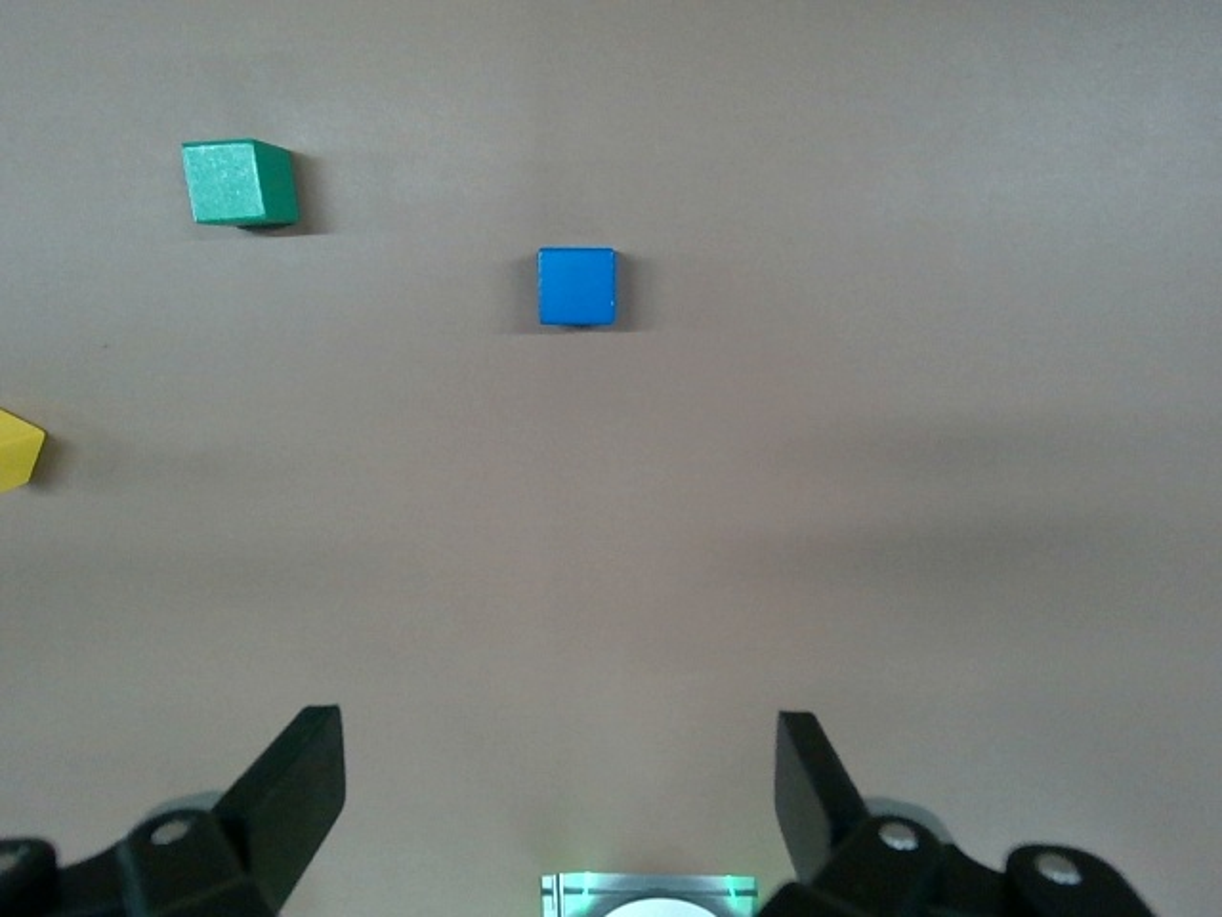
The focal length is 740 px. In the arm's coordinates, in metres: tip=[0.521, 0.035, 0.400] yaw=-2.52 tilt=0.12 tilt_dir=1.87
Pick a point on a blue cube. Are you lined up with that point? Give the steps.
Blue cube: at (575, 276)
Spot straight below the gripper: (616, 416)
Offset right in the picture ≈ -0.025 m
Offset up in the picture ≈ 0.103 m
Picture right, in the arm's axes = (cos(yaw), sin(yaw)) = (cos(-2.52), sin(-2.52)) = (-0.813, -0.582)
Picture up, in the arm's axes = (-sin(yaw), cos(yaw)) = (0.582, -0.813)
Move = offset right × picture right + offset up × picture up = -0.025 × (-0.813, -0.582) + 0.103 × (0.582, -0.813) = (0.080, -0.069) m
New position = tip + move = (0.521, 0.035) + (0.080, -0.069) = (0.601, -0.034) m
Length of the move = √(0.080² + (-0.069)²) = 0.106 m
Lined up (within 0.02 m)? 0.106 ≥ 0.02, so no
